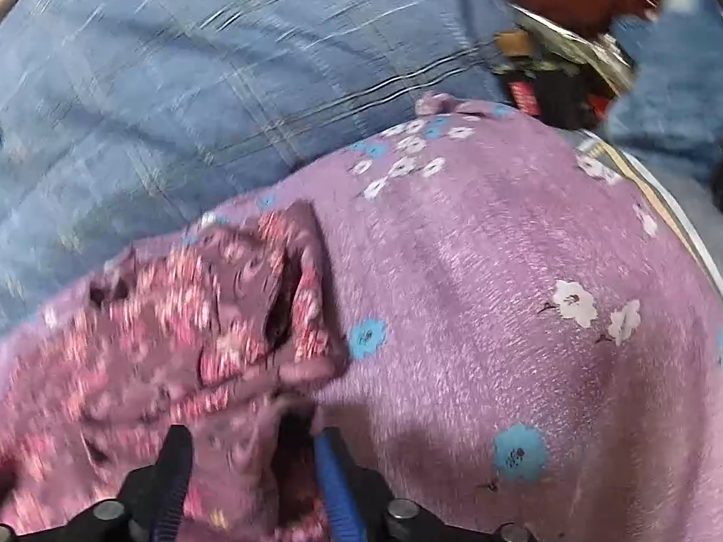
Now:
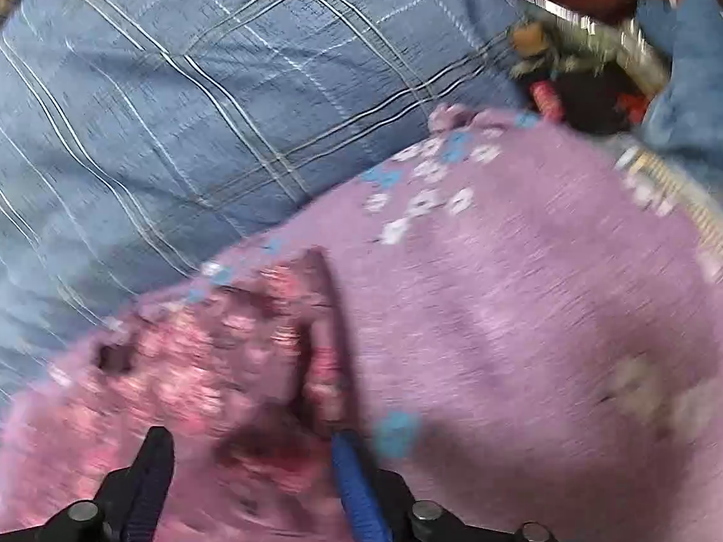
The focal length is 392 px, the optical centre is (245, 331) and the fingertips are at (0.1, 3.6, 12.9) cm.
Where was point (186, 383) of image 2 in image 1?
[177, 305]
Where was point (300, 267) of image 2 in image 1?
[291, 214]
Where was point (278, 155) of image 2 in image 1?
[277, 122]
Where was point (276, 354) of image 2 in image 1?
[263, 274]
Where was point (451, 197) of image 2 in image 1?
[426, 163]
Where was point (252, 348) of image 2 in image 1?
[244, 271]
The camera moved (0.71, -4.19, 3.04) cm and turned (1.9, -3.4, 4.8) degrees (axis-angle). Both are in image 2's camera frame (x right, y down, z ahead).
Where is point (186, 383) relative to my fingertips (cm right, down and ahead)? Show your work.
In image 1: (177, 305)
Lens distortion: small
Corrected for the turn = (177, 305) rotated by (-1.9, 3.4, -4.8) degrees = (199, 323)
Shift in y = 323 - 383 = -60 px
Pixels from centre = 323 - 331 = -8 px
Depth = (focal length * move down - pixels from centre * move ahead) / shift = (392 * (-4.19) - (-8) * 3.04) / (-60) = (-1642.48 - (-24.32)) / (-60) = -1618.16 / (-60) = 27.0 cm
Right of the camera = (x - centre x) * depth / focal length = (186 - 245) * 27.0 / 392 = -4.1 cm
Down from the camera = (y - centre y) * depth / focal length = (383 - 331) * 27.0 / 392 = 3.6 cm
From the fingertips = (right, down, depth) - fingertips = (-4.1, 3.6, 27.0) - (0.1, 3.6, 12.9) = (-4.2, 0.0, 14.1) cm
Would the fingertips close on that exact spot? no
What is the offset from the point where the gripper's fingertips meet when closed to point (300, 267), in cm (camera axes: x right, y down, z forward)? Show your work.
In image 1: (291, 214)
Lens distortion: too large to triangulate
Depth ~ 27.5 cm
Right of the camera = (x - centre x) * depth / focal length = (300 - 245) * 27.5 / 392 = 3.9 cm
Down from the camera = (y - centre y) * depth / focal length = (267 - 331) * 27.5 / 392 = -4.5 cm
From the fingertips = (right, down, depth) - fingertips = (3.9, -4.5, 27.5) - (0.1, 3.6, 12.9) = (3.8, -8.1, 14.6) cm
Would the fingertips close on that exact spot? no
